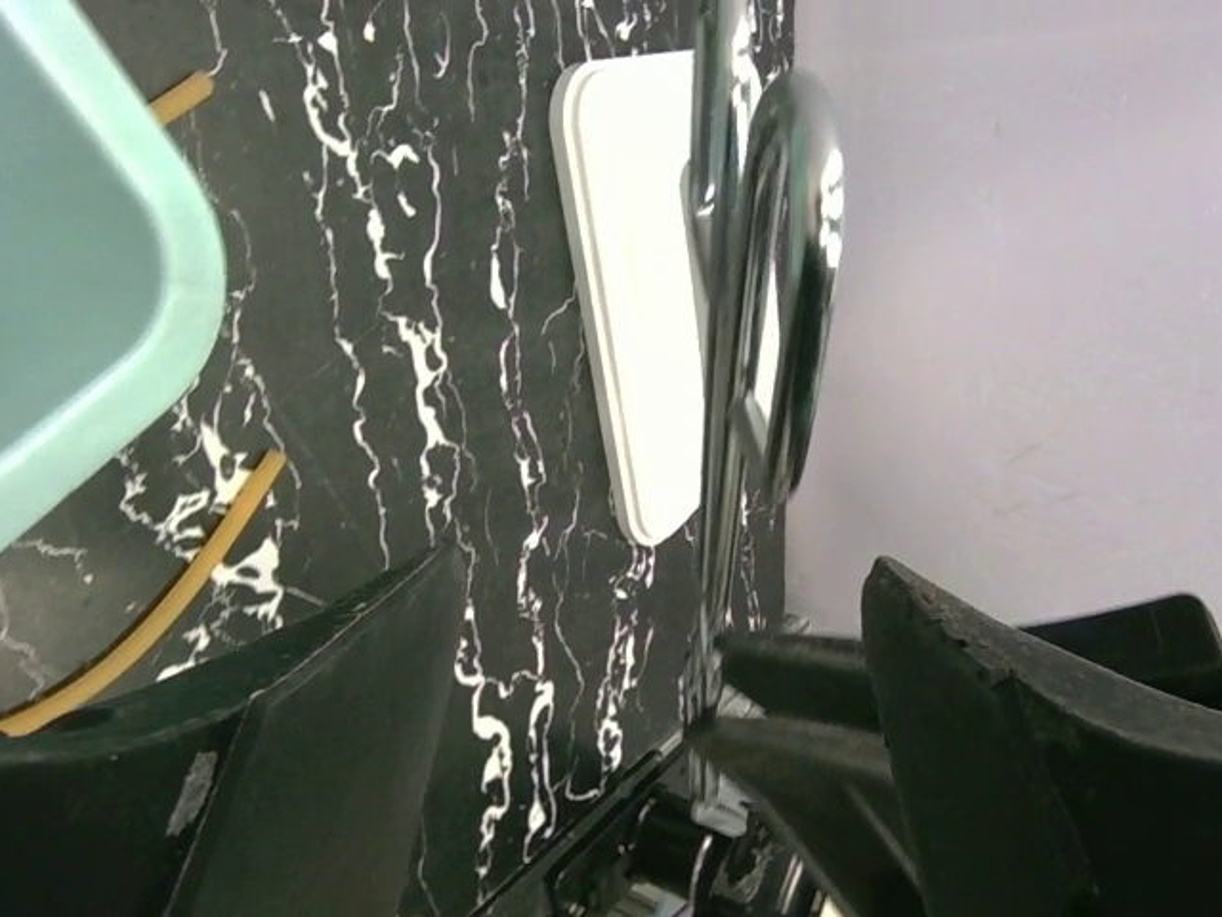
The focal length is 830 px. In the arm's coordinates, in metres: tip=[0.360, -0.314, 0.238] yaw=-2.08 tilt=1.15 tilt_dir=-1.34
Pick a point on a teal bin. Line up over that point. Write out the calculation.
Teal bin: pixel (44, 224)
Where the gripper would land: (70, 443)
Gap right in the image ≈ -0.047 m
Gap up in the image ≈ 0.060 m
Image right, in the arm's axes = (cos(yaw), sin(yaw)) = (cos(-2.08), sin(-2.08)) = (-0.487, -0.873)
Image up, in the arm's axes = (-sin(yaw), cos(yaw)) = (0.873, -0.487)
Move = gap right * image right + gap up * image up = -0.047 * (-0.487, -0.873) + 0.060 * (0.873, -0.487) = (0.075, 0.012) m
New position = tip + move = (0.360, -0.314) + (0.075, 0.012) = (0.435, -0.302) m
Distance to move = sqrt(0.075^2 + 0.012^2) = 0.076 m
Lined up to begin with (within 0.02 m)? 0.076 >= 0.02, so no
